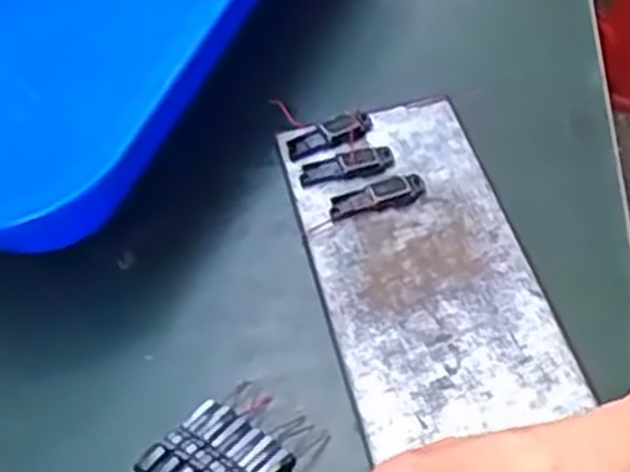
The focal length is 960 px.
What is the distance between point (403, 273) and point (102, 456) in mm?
127

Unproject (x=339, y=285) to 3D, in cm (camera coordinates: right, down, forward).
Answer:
(1.0, 1.9, 36.9)

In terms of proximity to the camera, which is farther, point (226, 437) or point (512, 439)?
point (226, 437)

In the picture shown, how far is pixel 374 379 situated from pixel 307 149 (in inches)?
4.88

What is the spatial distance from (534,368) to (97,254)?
0.184 metres

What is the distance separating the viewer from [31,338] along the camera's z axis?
0.380 meters

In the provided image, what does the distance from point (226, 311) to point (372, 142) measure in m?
0.103

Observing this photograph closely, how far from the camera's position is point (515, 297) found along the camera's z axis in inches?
13.90

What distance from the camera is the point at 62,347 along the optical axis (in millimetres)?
376

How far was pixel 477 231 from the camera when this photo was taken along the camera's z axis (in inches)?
14.88

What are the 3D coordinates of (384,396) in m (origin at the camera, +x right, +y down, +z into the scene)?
(0.024, 0.056, 0.332)

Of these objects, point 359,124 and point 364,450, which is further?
point 359,124

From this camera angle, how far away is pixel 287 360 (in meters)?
0.356

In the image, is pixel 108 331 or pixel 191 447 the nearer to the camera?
pixel 191 447

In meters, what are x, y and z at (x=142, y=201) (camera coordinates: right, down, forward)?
(-0.073, -0.014, 0.424)

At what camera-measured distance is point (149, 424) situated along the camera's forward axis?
13.66 inches

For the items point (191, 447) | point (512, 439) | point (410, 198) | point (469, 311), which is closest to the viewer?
point (512, 439)

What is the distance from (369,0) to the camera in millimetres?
535

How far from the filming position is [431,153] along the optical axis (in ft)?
1.351

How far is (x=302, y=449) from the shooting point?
12.92 inches

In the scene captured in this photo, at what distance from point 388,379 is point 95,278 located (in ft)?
0.435

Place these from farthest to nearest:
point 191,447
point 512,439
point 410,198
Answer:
point 410,198, point 191,447, point 512,439
